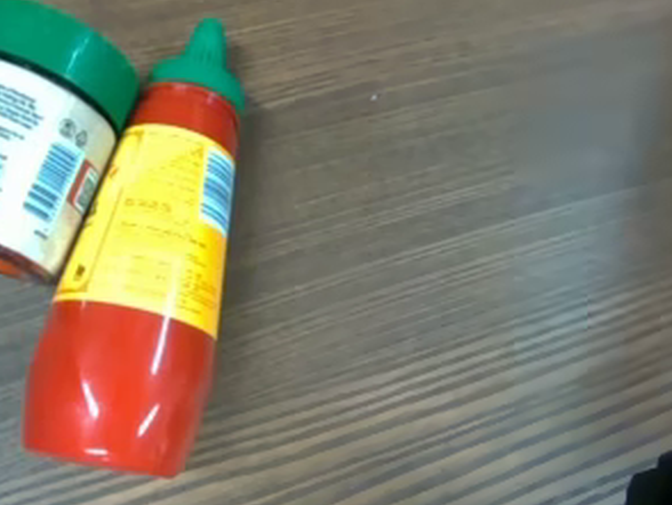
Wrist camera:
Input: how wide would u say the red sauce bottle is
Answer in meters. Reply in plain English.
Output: 0.051 m wide.
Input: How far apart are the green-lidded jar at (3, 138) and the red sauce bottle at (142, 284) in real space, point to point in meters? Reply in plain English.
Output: Somewhere around 0.064 m.
